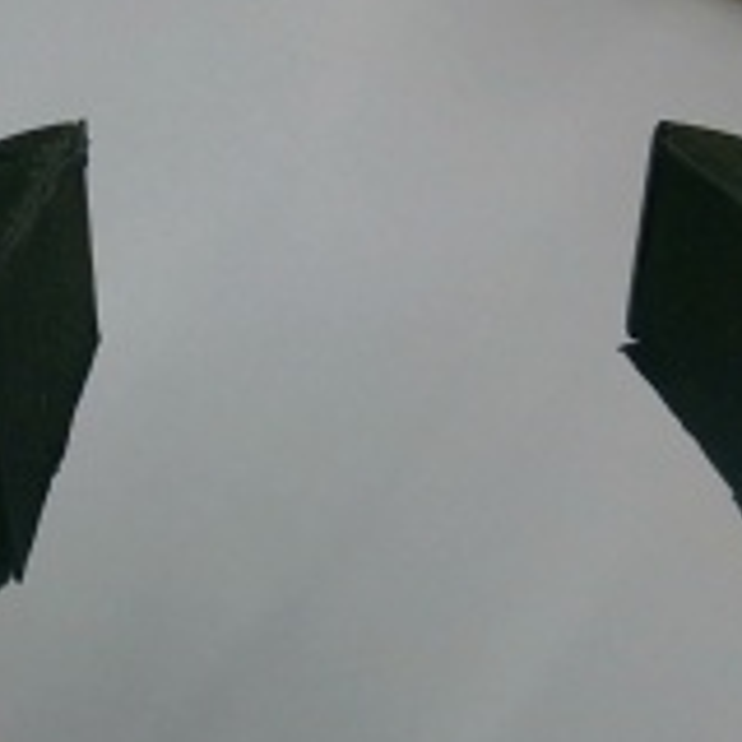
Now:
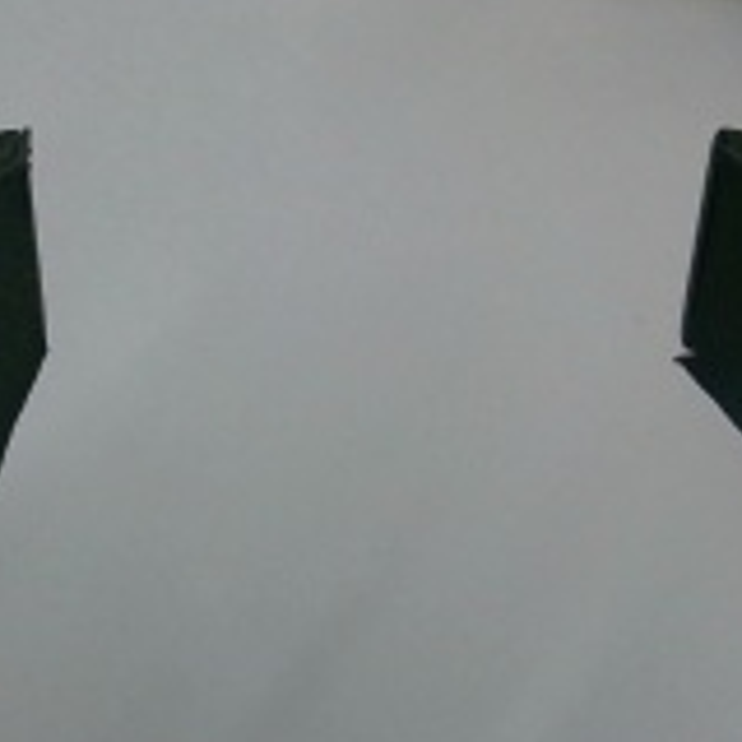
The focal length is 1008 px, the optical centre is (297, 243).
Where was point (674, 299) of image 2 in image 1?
out of view
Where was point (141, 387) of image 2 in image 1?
[150, 513]
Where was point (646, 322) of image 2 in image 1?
hidden
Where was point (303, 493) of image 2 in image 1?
[336, 659]
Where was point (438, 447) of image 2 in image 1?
[493, 602]
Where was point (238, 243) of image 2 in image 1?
[266, 332]
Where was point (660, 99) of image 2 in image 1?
out of view
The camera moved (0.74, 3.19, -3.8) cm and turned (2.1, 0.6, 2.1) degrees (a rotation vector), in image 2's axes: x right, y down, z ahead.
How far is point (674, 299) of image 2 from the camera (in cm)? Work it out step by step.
Match in image 1: out of view, so can't triangulate
Depth by eye ≈ 28.5 cm
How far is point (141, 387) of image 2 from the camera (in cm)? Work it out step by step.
Match in image 1: (150, 513)
Lens distortion: small
Without the rotation = (150, 513) rotated by (-2.1, -0.6, -2.1) degrees = (148, 559)
Shift in y = 559 - 387 = 172 px
Pixels from centre = 559 - 243 = 316 px
Depth = (focal length × move down - pixels from centre × move ahead) / shift = (1008 × 3.19 - 316 × (-3.8)) / 172 = (3215.52 - (-1200.8)) / 172 = 4416.32 / 172 = 25.7 cm
